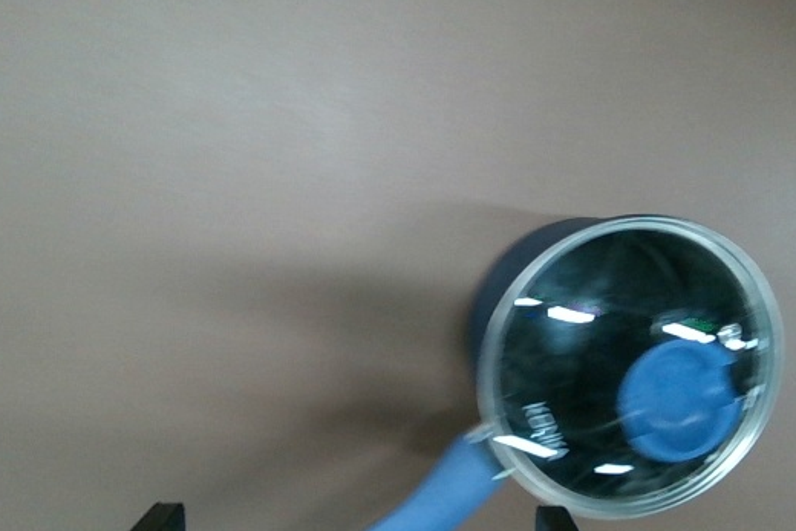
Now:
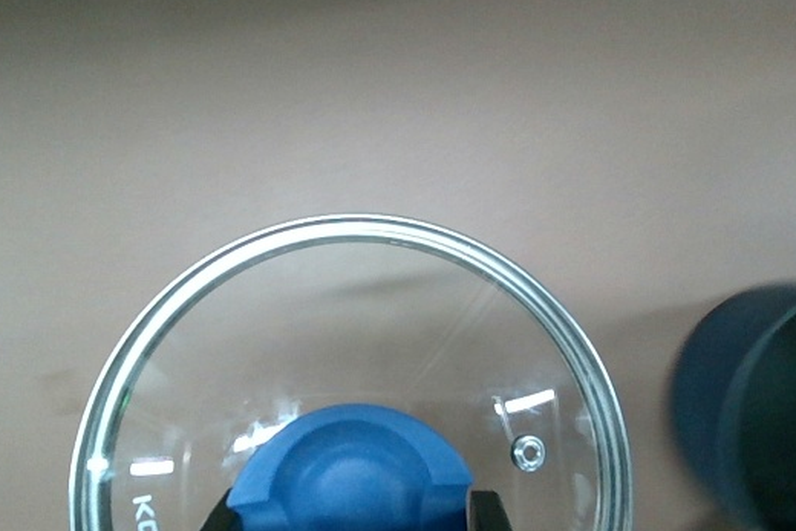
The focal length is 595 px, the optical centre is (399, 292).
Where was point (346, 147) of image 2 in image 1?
out of view
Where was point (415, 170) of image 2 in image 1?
out of view
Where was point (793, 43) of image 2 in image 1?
out of view
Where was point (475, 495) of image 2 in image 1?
on the gripper
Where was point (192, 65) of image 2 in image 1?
out of view
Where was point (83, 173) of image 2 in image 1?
out of view
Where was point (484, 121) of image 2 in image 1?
out of view
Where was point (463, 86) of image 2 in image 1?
out of view
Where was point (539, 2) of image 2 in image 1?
out of view
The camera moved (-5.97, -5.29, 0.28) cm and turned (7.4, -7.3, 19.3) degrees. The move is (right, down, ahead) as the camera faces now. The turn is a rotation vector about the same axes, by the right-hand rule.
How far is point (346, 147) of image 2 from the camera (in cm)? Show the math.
Match in image 1: out of view, so can't triangulate
Depth ≈ 37.8 cm
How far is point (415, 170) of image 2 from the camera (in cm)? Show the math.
Match in image 1: out of view, so can't triangulate
Depth ≈ 37.8 cm
